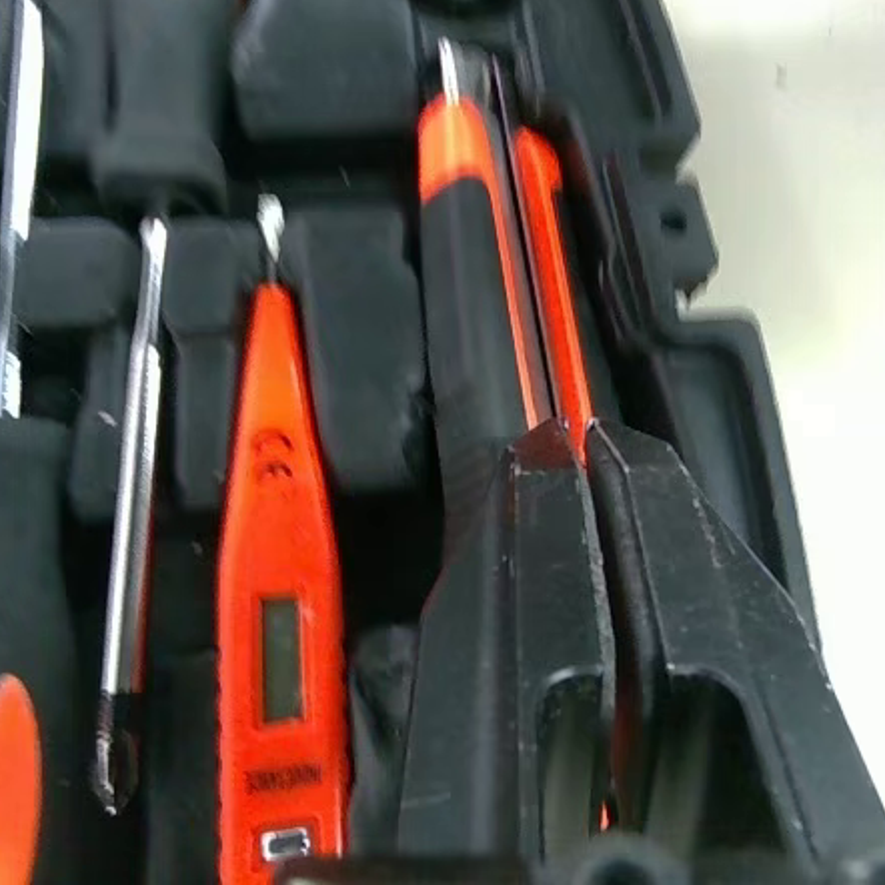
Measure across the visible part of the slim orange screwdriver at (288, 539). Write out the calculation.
Actual size ≈ 1.5 cm
Edge pixels: (224, 540), (334, 539)
Size in pixels = √((334 − 224)² + (540 − 539)²) = 110 px
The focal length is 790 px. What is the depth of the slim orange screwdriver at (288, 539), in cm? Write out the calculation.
Distance = focal length × actual size ÷ size in pixels = 790 × 1.5 ÷ 110 = 10.8 cm
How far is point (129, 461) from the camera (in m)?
0.117
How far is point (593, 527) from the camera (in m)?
0.070
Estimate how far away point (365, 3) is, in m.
0.155
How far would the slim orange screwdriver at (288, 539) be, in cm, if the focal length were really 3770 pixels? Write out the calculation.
Distance = focal length × actual size ÷ size in pixels = 3770 × 1.5 ÷ 110 = 51.4 cm
